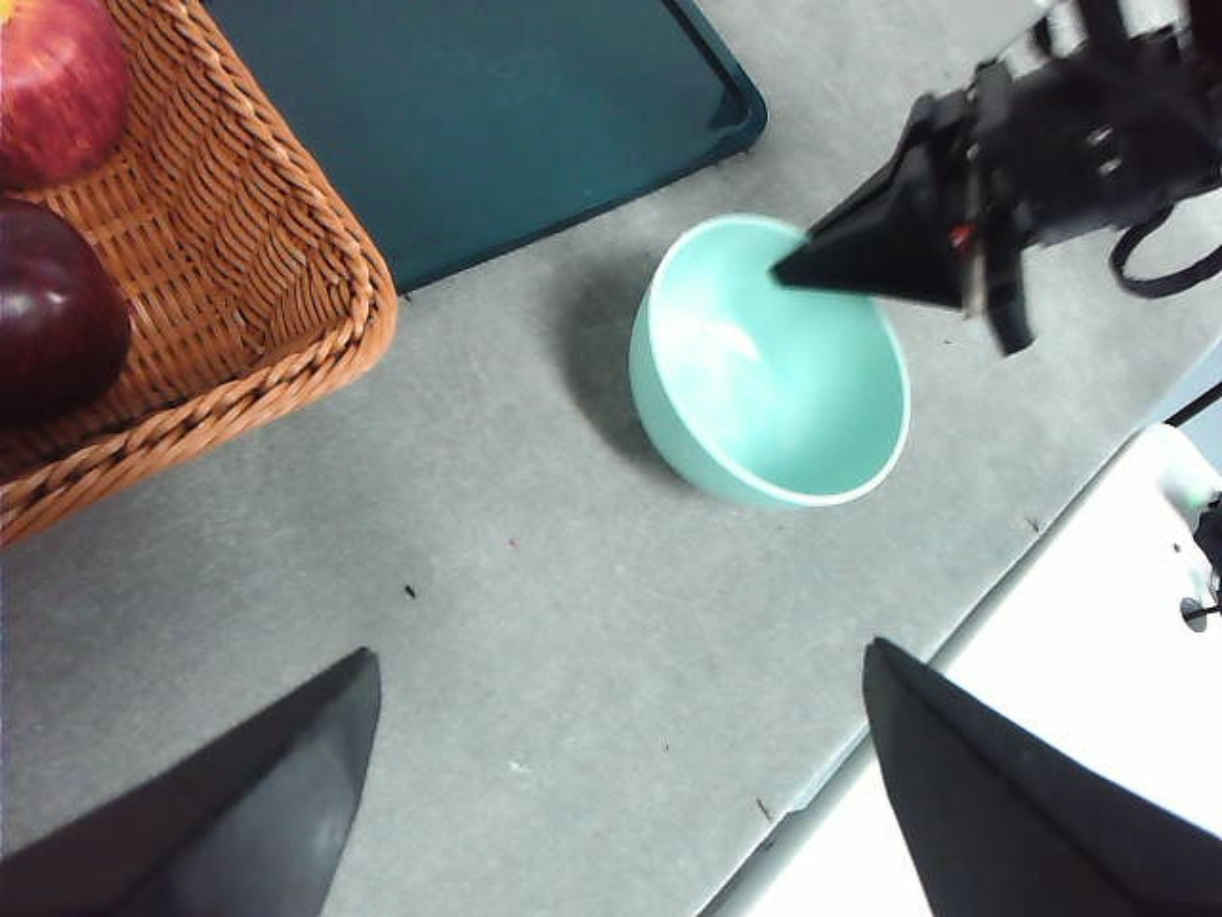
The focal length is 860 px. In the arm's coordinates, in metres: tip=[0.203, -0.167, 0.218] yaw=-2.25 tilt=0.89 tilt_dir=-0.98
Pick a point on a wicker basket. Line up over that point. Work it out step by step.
Wicker basket: pixel (256, 287)
Where the gripper would land: (426, 809)
Gap right in the picture: about -0.082 m
Gap up in the picture: about 0.168 m
Picture right, in the arm's axes = (cos(yaw), sin(yaw)) = (cos(-2.25), sin(-2.25)) = (-0.628, -0.778)
Picture up, in the arm's axes = (-sin(yaw), cos(yaw)) = (0.778, -0.628)
Move = gap right * picture right + gap up * picture up = -0.082 * (-0.628, -0.778) + 0.168 * (0.778, -0.628) = (0.182, -0.042) m
Target = tip + move = (0.203, -0.167) + (0.182, -0.042) = (0.385, -0.209) m
Length of the move = sqrt(0.182^2 + (-0.042)^2) = 0.187 m
Lined up to begin with (within 0.02 m)? 0.187 >= 0.02, so no
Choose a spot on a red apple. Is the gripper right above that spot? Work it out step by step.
Red apple: pixel (65, 325)
Where the gripper would land: (426, 809)
Gap right in the picture: about -0.121 m
Gap up in the picture: about 0.115 m
Picture right, in the arm's axes = (cos(yaw), sin(yaw)) = (cos(-2.25), sin(-2.25)) = (-0.628, -0.778)
Picture up, in the arm's axes = (-sin(yaw), cos(yaw)) = (0.778, -0.628)
Move = gap right * picture right + gap up * picture up = -0.121 * (-0.628, -0.778) + 0.115 * (0.778, -0.628) = (0.165, 0.022) m
Target = tip + move = (0.203, -0.167) + (0.165, 0.022) = (0.368, -0.145) m
Length of the move = sqrt(0.165^2 + 0.022^2) = 0.166 m
Lined up (within 0.02 m)? 0.166 >= 0.02, so no
